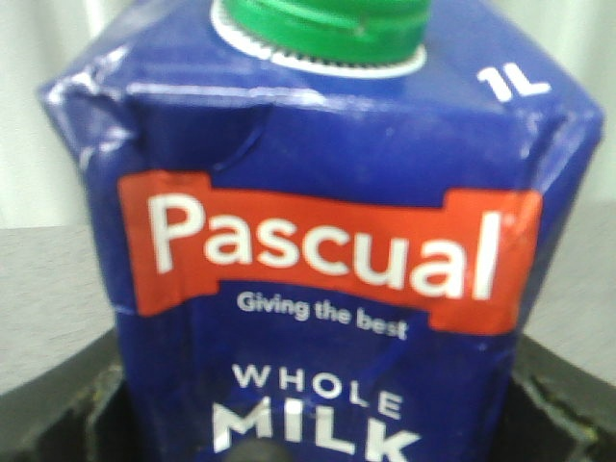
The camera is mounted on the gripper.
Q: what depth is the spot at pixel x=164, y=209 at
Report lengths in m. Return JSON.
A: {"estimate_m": 0.056}
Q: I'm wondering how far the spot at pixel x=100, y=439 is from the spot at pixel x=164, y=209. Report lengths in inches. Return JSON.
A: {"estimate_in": 1.5}
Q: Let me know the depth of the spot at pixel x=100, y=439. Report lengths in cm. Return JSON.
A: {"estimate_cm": 6.9}
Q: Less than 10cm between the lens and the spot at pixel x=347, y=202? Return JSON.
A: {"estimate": true}
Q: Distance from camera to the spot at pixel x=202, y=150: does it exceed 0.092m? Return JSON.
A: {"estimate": false}
